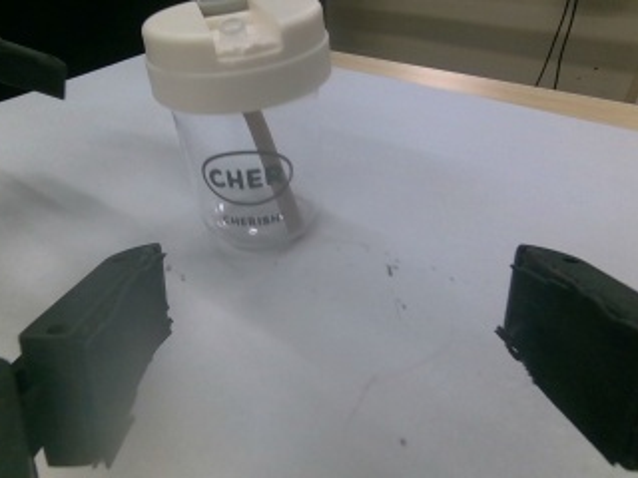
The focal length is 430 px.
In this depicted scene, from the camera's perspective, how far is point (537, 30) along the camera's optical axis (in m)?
1.283

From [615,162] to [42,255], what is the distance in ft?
1.194

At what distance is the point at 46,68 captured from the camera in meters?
0.251

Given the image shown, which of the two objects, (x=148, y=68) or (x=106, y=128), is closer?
(x=148, y=68)

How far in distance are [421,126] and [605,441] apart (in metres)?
0.301

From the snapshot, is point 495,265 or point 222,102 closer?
point 222,102

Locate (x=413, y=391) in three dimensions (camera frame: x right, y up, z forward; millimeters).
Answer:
(37, -60, 171)

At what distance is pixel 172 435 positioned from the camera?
0.160 metres

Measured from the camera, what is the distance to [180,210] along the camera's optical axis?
0.271m

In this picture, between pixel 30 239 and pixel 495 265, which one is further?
pixel 30 239

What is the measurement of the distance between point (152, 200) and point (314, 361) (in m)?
0.166

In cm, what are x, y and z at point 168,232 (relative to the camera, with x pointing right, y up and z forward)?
(-9.0, 0.4, 25.5)

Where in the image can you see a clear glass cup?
[256,194]

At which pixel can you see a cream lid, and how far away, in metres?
(236, 52), 0.162 metres

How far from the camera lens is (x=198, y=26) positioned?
0.169 meters

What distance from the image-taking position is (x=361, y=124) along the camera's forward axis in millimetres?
354

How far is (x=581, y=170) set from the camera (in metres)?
0.289

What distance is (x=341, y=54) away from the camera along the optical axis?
0.562 metres
